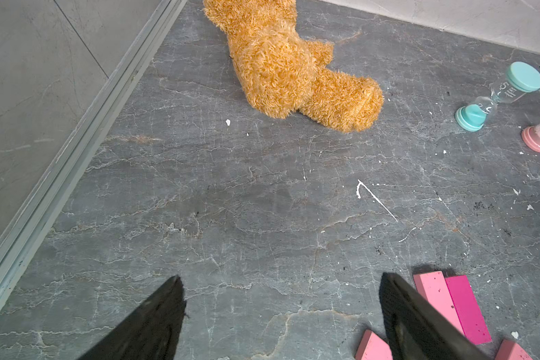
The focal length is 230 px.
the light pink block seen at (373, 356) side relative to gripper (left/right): Right.
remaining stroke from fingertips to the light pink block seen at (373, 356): 58 mm.
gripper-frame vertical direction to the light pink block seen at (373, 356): Down.
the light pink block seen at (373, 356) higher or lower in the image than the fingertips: Lower.
